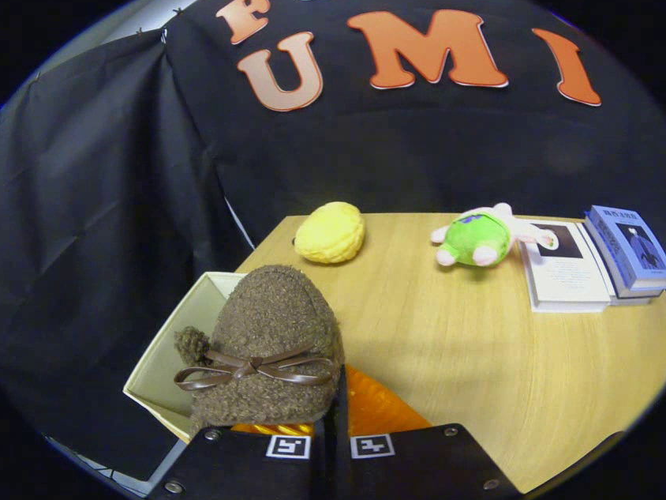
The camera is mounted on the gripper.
distance camera to the open white box at <166, 359> ... 278 mm
estimated depth of the desk at <491, 359> ... 302 mm
estimated 3D distance, the yellow plush at <330, 233> to the open white box at <166, 359> ... 410 mm
distance from camera to the yellow plush at <330, 233> ... 543 mm
closer one (point <471, 257>, point <417, 179>) ... point <471, 257>
point <427, 278> observed depth ... 481 mm
depth to point <450, 123> ... 557 mm
